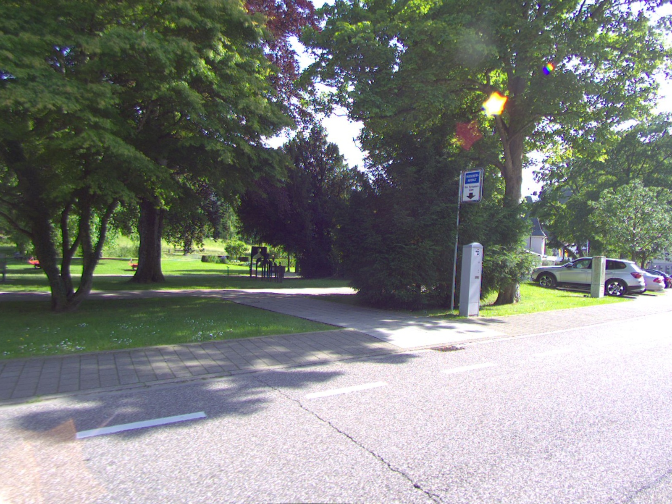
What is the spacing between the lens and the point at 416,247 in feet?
34.4

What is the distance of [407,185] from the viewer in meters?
10.9

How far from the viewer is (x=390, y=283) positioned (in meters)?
11.0

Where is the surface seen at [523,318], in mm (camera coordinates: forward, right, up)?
(10255, 4537, -1541)

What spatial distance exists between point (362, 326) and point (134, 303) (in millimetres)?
7212

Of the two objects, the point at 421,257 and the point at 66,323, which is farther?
the point at 421,257

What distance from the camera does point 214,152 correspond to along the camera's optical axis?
7.74 metres

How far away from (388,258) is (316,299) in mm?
3092

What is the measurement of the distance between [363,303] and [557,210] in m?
61.2

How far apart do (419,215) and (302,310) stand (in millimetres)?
3737

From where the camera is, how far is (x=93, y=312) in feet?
29.4

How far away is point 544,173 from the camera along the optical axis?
2751 inches

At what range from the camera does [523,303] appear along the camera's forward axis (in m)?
13.0

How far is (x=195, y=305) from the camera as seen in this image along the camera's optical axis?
34.9 ft

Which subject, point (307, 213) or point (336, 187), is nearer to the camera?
point (307, 213)

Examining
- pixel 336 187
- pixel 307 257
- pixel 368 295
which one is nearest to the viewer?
pixel 368 295

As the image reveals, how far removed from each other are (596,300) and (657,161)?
138 ft

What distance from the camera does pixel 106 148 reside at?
739 cm

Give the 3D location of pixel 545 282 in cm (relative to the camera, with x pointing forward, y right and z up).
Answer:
(2135, 1051, -149)

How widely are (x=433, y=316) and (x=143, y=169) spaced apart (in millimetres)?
6837

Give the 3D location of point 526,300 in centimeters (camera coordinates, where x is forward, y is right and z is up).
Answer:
(1460, 655, -161)

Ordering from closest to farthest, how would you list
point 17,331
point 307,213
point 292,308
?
point 17,331 → point 292,308 → point 307,213

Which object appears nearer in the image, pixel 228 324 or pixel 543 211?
pixel 228 324
